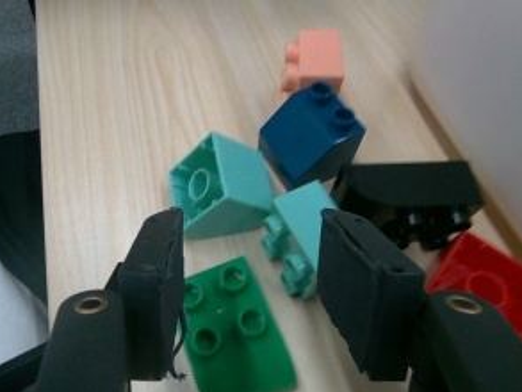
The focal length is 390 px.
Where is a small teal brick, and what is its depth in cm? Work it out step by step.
Pixel: (223, 195)
Endpoints: (205, 138), (234, 231)
Span in the image = sqrt((234 - 205)**2 + (231 - 138)**2) = 97 px
Physical span ~ 4.0 cm
Depth = focal length * physical span / span in the image = 390 * 4.0 / 97 = 16.1 cm
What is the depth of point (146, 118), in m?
0.199
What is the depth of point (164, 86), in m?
0.209
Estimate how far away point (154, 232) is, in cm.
8.7
